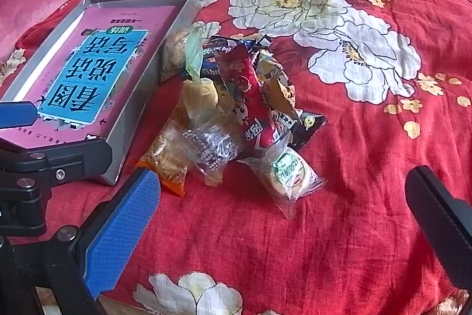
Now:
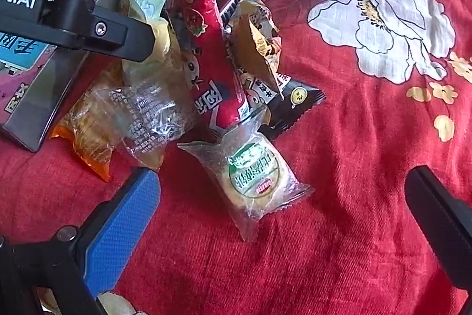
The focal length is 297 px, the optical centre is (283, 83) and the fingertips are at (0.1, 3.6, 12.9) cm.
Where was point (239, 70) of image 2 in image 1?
[270, 109]
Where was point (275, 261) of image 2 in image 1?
[309, 227]
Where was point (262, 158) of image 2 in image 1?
[293, 161]
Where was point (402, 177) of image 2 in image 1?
[384, 164]
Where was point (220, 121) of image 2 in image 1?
[261, 143]
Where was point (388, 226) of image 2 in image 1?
[378, 195]
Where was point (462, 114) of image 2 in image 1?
[426, 119]
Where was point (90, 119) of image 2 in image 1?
[166, 154]
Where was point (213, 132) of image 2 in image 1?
[257, 151]
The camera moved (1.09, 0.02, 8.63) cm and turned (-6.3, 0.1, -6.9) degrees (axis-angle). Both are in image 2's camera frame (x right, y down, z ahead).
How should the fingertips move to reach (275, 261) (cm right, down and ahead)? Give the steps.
Match in image 1: (309, 227)
Lens distortion: too large to triangulate
Estimated depth: about 12.2 cm
Right of the camera: about -0.4 cm
Down from the camera: about 8.4 cm
From the fingertips = (right, down, depth) - fingertips = (-0.4, 8.4, 12.2) - (0.1, 3.6, 12.9) = (-0.5, 4.8, -0.7) cm
Between the fingers? no
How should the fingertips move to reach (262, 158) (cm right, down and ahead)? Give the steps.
Match in image 1: (293, 161)
Lens distortion: small
Without the rotation = (293, 161) rotated by (6.3, -0.1, 6.9) degrees = (285, 128)
Disparity in y = 128 - 158 = -30 px
Pixels from centre = 128 - 83 = 45 px
Depth = (focal length * move down - pixels from centre * move ahead) / disparity = (297 * 0.02 - 45 * 8.63) / (-30) = (5.94 - 388.35) / (-30) = -382.41 / (-30) = 12.7 cm
Right of the camera = (x - centre x) * depth / focal length = (262 - 283) * 12.7 / 297 = -0.9 cm
Down from the camera = (y - centre y) * depth / focal length = (158 - 83) * 12.7 / 297 = 3.2 cm
From the fingertips = (right, down, depth) - fingertips = (-0.9, 3.2, 12.7) - (0.1, 3.6, 12.9) = (-1.0, -0.4, -0.2) cm
Between the fingers? yes
